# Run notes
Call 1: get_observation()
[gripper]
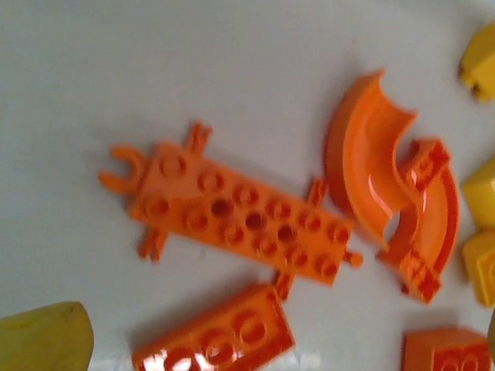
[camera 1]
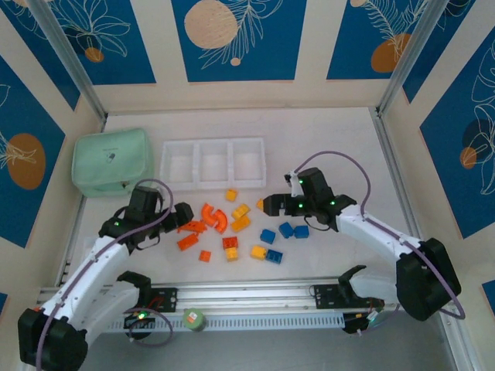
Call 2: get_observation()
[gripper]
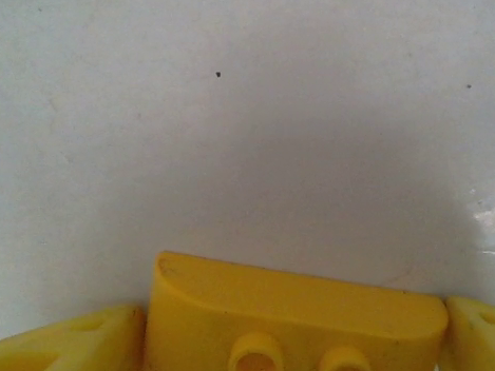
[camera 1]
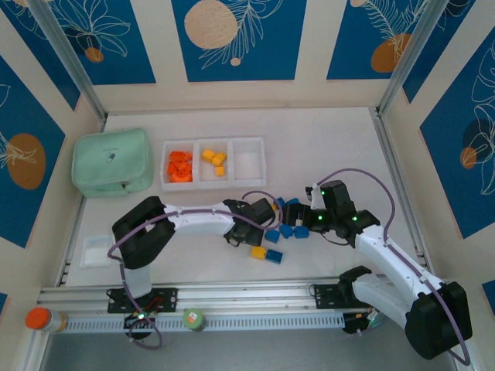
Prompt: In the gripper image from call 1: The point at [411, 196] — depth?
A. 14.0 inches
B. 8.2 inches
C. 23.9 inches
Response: B. 8.2 inches

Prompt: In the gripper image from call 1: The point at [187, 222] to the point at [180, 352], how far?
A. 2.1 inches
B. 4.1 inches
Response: A. 2.1 inches

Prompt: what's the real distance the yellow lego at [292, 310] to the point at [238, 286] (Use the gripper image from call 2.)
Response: 0.5 inches

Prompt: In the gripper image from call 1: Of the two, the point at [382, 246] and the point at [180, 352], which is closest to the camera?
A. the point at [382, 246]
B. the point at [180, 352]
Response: B. the point at [180, 352]

